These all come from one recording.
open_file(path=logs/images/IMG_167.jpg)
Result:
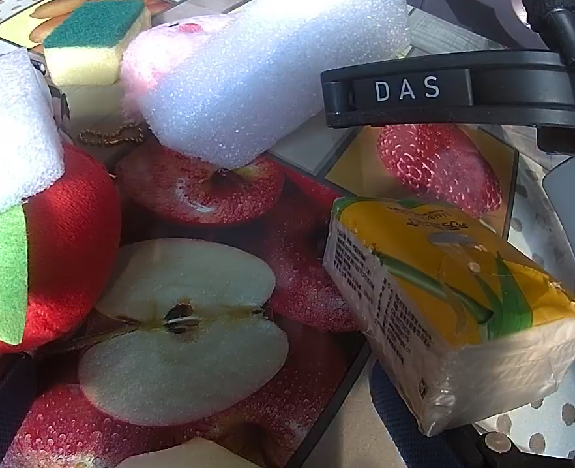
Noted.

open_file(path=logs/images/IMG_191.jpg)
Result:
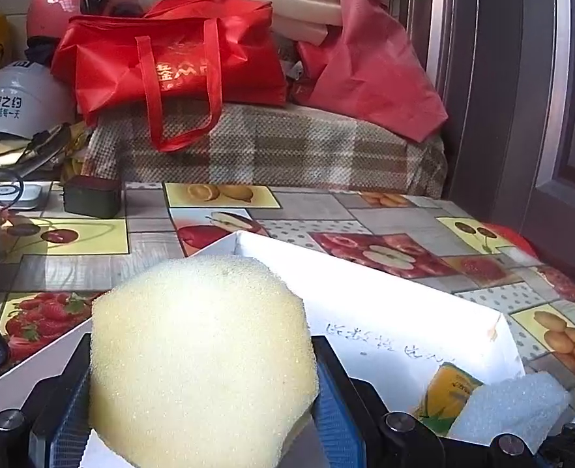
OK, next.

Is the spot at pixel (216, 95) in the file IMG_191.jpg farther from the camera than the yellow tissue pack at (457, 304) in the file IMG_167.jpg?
yes

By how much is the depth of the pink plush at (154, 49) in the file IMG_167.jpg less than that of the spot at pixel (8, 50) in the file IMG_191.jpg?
0.517 meters

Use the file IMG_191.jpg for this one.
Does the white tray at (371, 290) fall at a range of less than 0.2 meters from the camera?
no

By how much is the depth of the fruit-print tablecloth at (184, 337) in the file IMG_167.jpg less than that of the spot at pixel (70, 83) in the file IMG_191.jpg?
0.529 meters

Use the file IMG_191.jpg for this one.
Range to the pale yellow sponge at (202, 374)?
0.092 meters

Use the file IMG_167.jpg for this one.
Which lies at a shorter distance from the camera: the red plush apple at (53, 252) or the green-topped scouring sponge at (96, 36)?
the red plush apple

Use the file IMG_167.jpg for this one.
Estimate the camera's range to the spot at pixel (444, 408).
0.070 meters

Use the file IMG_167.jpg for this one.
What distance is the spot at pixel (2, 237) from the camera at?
0.065 meters

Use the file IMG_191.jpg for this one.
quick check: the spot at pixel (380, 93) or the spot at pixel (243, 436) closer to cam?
the spot at pixel (243, 436)

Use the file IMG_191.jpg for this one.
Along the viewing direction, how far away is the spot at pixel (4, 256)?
0.301 meters

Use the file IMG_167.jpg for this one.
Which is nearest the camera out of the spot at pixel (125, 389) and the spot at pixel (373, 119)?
the spot at pixel (125, 389)

